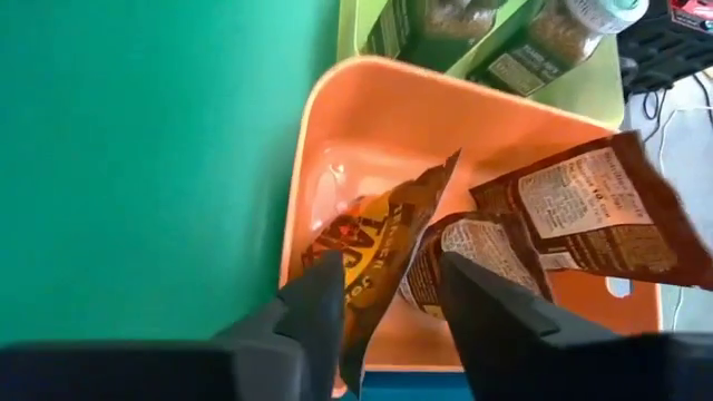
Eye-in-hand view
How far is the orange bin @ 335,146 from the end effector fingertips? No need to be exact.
About 14 centimetres straight-line.
